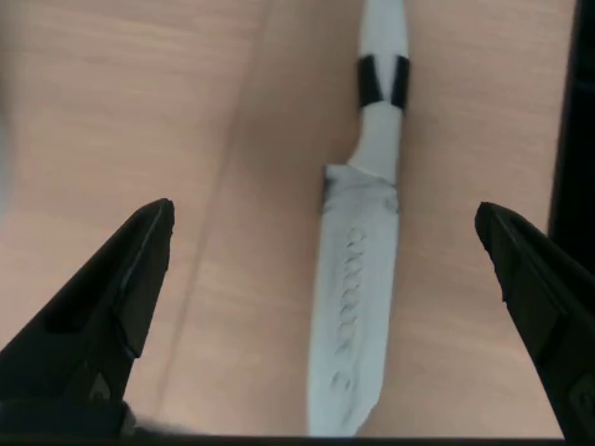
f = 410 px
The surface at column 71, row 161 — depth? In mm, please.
258 millimetres
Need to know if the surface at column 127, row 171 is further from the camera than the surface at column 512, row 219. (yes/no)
yes
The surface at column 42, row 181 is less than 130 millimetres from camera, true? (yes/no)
no
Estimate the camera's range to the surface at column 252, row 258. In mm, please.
241 millimetres
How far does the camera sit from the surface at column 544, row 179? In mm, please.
245 millimetres
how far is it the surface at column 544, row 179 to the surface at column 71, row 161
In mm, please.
295 millimetres
